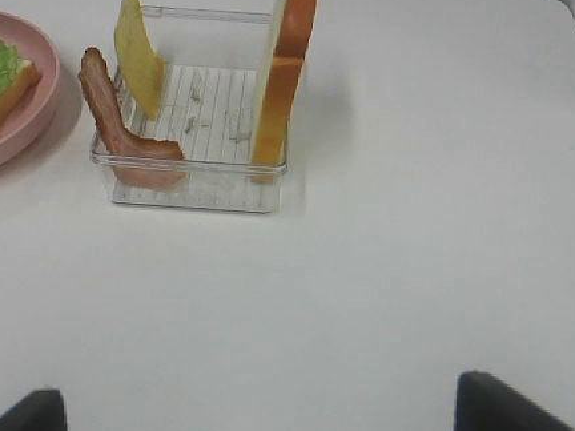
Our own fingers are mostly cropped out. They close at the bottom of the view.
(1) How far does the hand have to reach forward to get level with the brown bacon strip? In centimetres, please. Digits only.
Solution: 35.1
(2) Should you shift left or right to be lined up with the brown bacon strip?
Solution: left
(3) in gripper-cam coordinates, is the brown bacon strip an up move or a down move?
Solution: up
